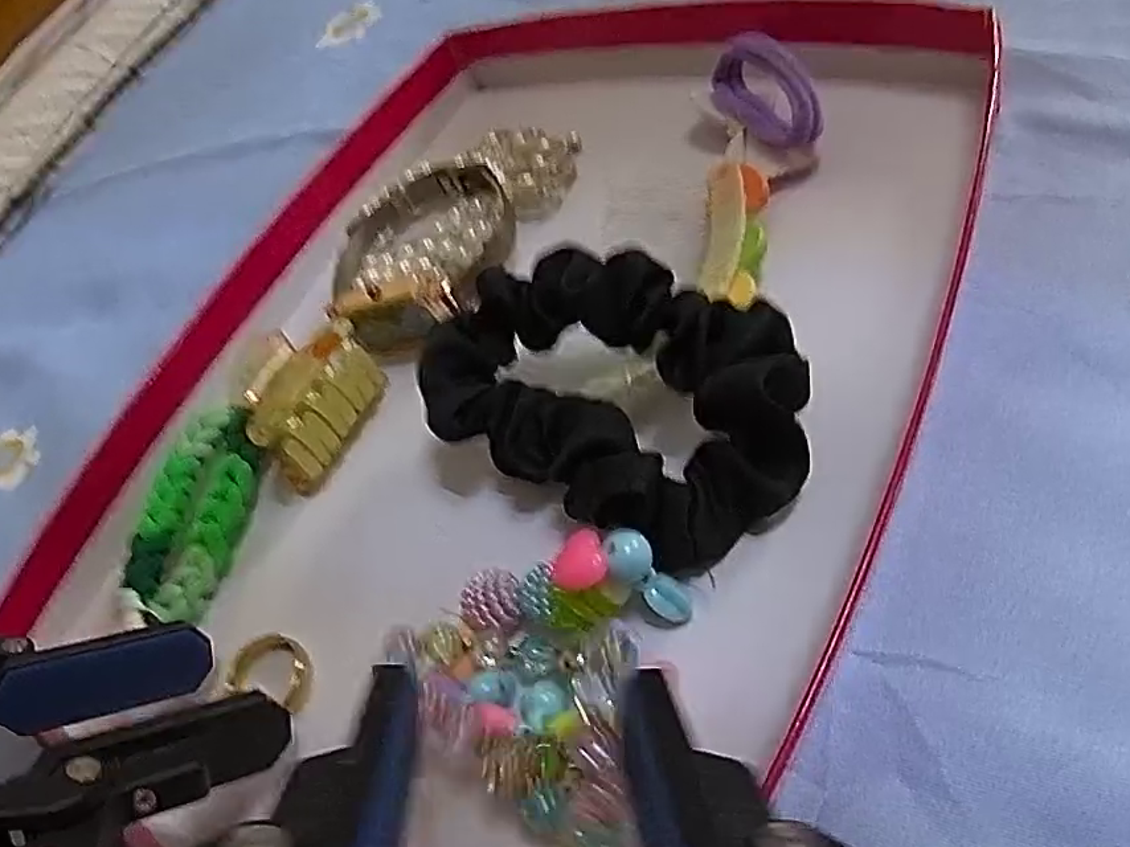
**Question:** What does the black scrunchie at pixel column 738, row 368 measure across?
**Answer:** Roughly 1.9 inches.

